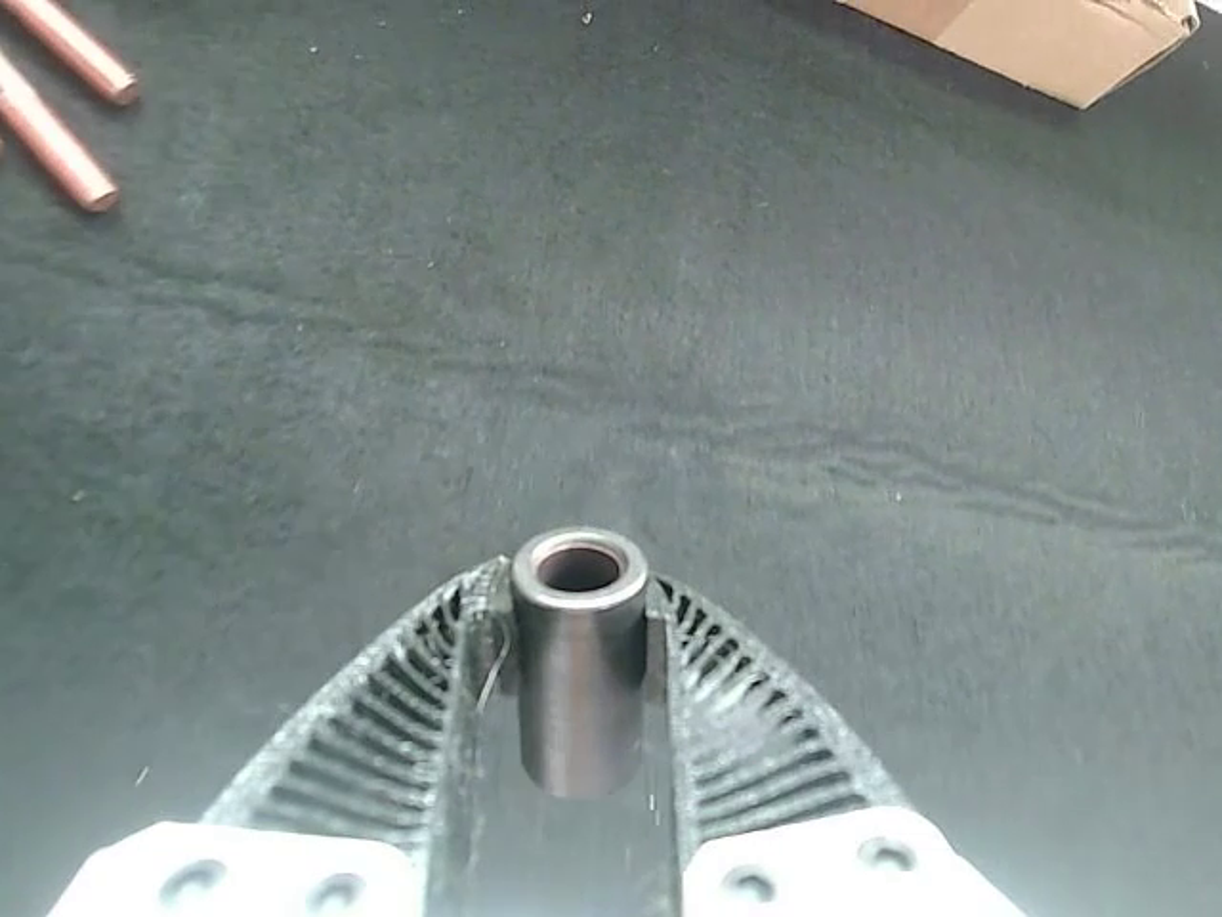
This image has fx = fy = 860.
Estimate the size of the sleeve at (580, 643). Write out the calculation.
Physical size ~ 4.2 cm
Edges: (580, 528), (580, 797)
Apparent size = 797 - 528 = 269 px
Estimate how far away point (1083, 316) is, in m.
0.362
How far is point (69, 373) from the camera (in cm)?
21.1
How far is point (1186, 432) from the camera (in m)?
0.362
